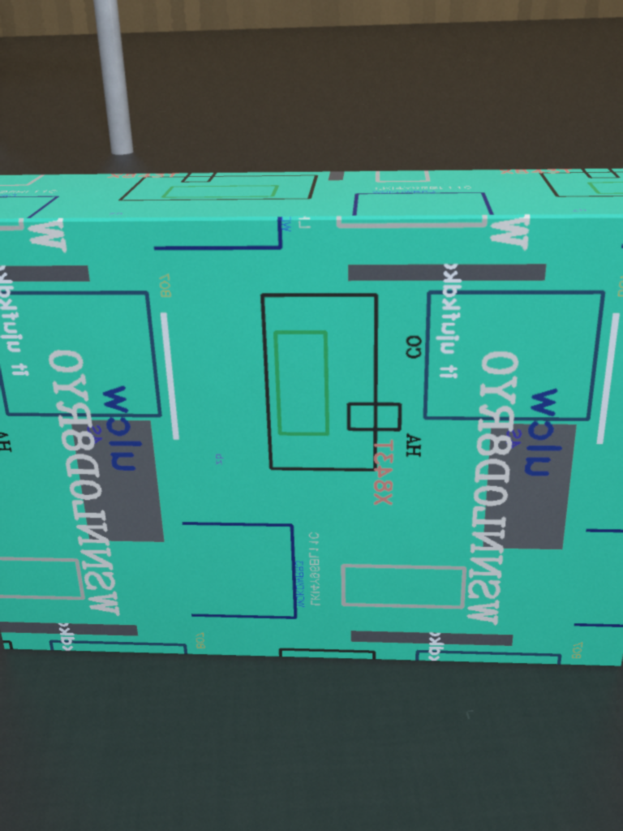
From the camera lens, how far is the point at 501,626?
31.3 centimetres

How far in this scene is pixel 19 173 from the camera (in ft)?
3.601

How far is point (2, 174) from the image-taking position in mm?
1096

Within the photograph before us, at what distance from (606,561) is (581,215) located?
11.4 cm

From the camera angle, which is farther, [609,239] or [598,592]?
[598,592]

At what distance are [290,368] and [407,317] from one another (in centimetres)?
3.8

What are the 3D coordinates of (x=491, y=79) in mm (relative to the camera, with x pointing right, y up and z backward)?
(349, 650, -1794)

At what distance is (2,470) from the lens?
300 millimetres

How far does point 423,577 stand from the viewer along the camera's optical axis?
30.7 cm

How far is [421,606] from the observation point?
312mm

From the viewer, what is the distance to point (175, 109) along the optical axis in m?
1.530

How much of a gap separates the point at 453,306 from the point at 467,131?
1.085 m

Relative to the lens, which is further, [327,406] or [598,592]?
[598,592]

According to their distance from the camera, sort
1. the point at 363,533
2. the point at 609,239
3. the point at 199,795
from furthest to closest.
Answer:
the point at 363,533 > the point at 199,795 > the point at 609,239

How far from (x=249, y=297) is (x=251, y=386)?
0.093 ft

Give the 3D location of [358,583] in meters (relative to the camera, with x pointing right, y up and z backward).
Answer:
(0.016, -0.056, -0.310)

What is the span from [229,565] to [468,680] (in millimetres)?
90

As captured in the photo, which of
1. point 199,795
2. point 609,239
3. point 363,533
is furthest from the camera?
point 363,533

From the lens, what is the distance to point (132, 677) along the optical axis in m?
0.320

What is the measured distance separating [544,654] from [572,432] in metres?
0.086

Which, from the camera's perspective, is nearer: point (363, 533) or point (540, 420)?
point (540, 420)

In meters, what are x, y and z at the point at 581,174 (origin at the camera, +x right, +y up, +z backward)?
(0.086, 0.077, -0.296)

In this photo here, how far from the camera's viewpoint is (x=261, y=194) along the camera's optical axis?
282mm
